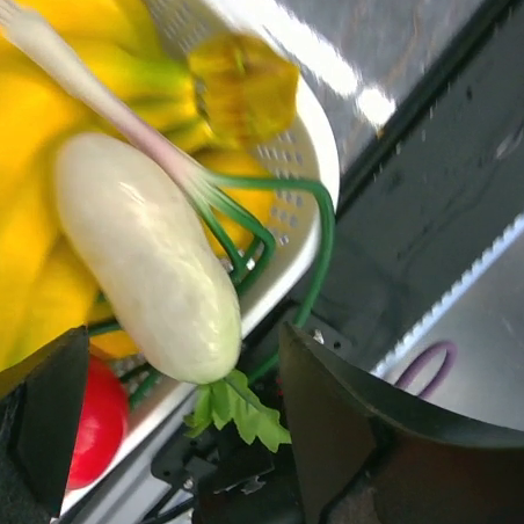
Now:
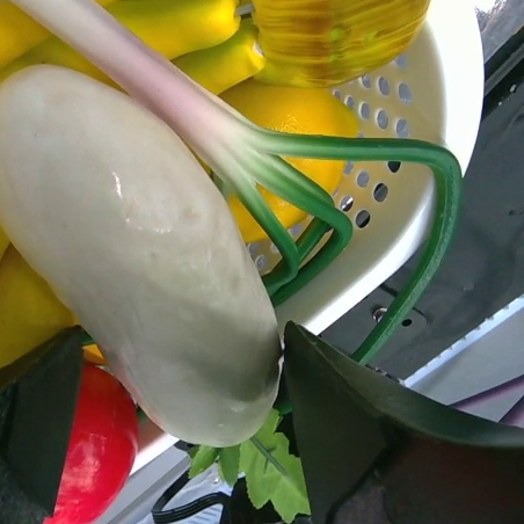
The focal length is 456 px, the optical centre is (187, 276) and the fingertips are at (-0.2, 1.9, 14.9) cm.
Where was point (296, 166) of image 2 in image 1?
[233, 197]
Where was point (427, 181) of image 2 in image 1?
[316, 207]
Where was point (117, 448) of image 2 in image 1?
[112, 421]
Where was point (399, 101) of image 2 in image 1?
[297, 165]
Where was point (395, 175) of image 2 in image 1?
[299, 209]
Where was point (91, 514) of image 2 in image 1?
[88, 473]
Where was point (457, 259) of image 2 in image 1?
[368, 291]
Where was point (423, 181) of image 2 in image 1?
[313, 208]
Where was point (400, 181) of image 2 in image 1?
[302, 212]
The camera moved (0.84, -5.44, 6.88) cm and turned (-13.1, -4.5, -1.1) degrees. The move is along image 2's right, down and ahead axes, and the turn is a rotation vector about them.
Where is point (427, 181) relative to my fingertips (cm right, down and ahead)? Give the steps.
In image 1: (316, 207)
Lens distortion: small
Without the rotation = (316, 207) rotated by (13.1, 4.5, 1.1) degrees = (368, 94)
Disparity in y = 94 - 181 = -87 px
Pixels from centre = 94 - 276 = -182 px
Depth = (focal length * move down - pixels from centre * move ahead) / disparity = (456 * (-5.44) - (-182) * 6.88) / (-87) = (-2480.64 - (-1252.16)) / (-87) = -1228.48 / (-87) = 14.1 cm
Right of the camera = (x - centre x) * depth / focal length = (427 - 187) * 14.1 / 456 = 7.4 cm
Down from the camera = (y - centre y) * depth / focal length = (181 - 276) * 14.1 / 456 = -2.9 cm
Offset = (right, down, depth) - fingertips = (7.4, -2.9, 14.1) - (-0.2, 1.9, 14.9) = (7.6, -4.8, -0.8) cm
Between the fingers? no
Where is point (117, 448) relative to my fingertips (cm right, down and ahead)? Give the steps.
In image 1: (112, 421)
Lens distortion: small
Without the rotation = (112, 421) rotated by (13.1, 4.5, 1.1) degrees = (149, 310)
Disparity in y = 310 - 448 = -138 px
Pixels from centre = 310 - 276 = 34 px
Depth = (focal length * move down - pixels from centre * move ahead) / disparity = (456 * (-5.44) - 34 * 6.88) / (-138) = (-2480.64 - 233.92) / (-138) = -2714.56 / (-138) = 19.7 cm
Right of the camera = (x - centre x) * depth / focal length = (117 - 187) * 19.7 / 456 = -3.0 cm
Down from the camera = (y - centre y) * depth / focal length = (448 - 276) * 19.7 / 456 = 7.4 cm
Offset = (right, down, depth) - fingertips = (-3.0, 7.4, 19.7) - (-0.2, 1.9, 14.9) = (-2.8, 5.5, 4.8) cm
Between the fingers? no
